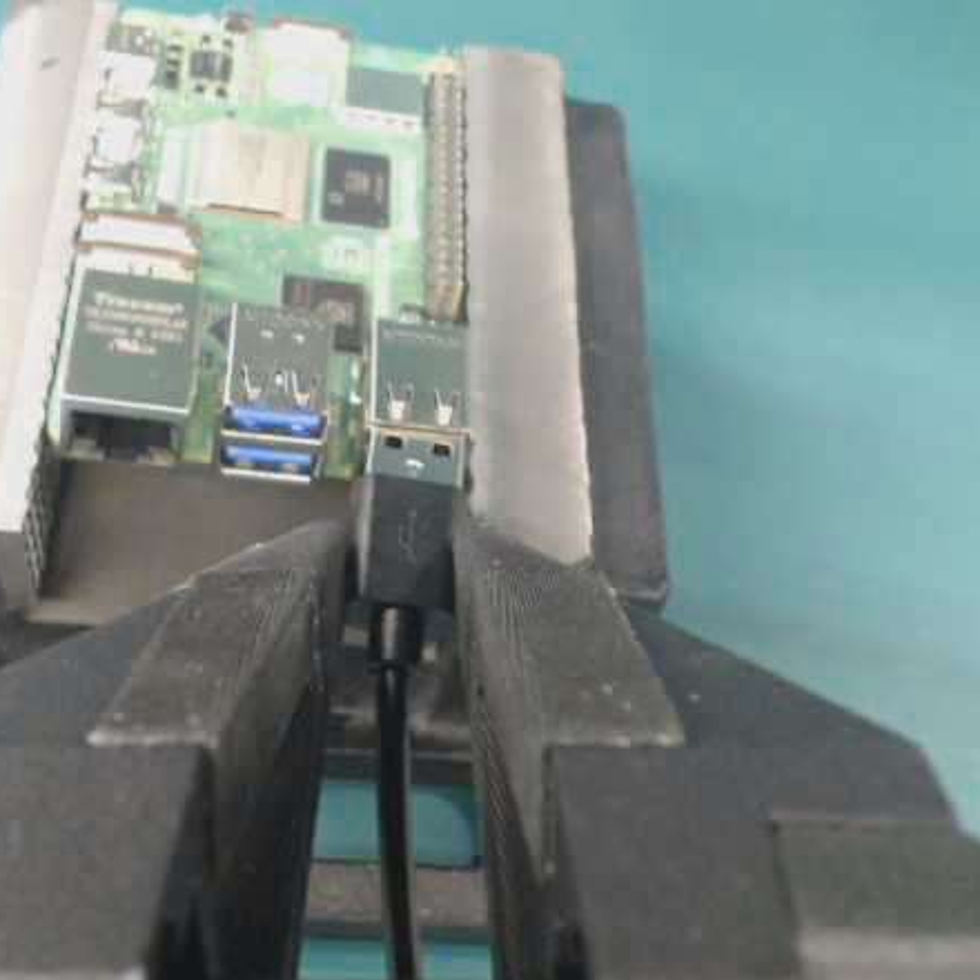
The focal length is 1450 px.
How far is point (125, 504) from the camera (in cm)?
20.8
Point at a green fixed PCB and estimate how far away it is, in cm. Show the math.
Location: (270, 221)
Endpoints: (83, 224), (463, 280)
Size in pixels = √((463 - 83)² + (280 - 224)²) = 384 px
Real size ≈ 5.5 cm
Depth = focal length × real size / size in pixels = 1450 × 5.5 / 384 = 20.8 cm
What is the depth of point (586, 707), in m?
0.099
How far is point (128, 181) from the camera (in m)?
0.212
